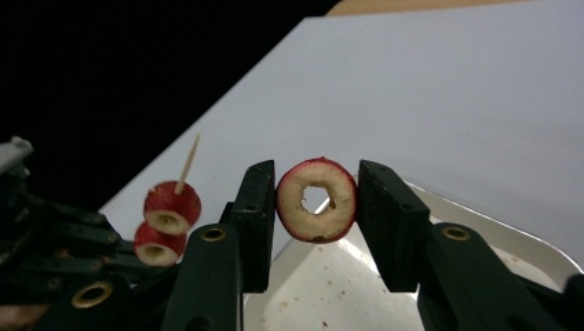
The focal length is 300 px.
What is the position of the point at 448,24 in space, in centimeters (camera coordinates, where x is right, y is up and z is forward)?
(17.5, 15.7, 33.2)

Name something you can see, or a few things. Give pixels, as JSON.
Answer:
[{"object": "fruit ring", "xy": [317, 200]}]

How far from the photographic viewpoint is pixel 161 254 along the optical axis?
0.179m

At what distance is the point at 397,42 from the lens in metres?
0.359

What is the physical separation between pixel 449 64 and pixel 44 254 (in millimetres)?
367

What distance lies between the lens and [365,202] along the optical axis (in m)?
0.091

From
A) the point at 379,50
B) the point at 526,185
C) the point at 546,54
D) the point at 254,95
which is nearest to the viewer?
the point at 526,185

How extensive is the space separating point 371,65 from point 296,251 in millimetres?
243

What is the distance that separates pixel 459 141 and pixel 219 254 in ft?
0.730

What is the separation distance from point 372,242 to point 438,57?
285 mm

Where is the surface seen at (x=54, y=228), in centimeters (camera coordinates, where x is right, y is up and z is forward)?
(-16.4, -4.4, 20.5)

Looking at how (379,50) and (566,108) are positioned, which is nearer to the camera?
(566,108)

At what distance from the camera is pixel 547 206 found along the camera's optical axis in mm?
171

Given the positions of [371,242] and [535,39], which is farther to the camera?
[535,39]

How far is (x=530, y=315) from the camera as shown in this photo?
0.045 meters

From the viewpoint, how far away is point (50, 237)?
202 mm

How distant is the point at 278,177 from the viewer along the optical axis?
0.999 feet

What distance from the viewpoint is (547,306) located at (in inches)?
2.25
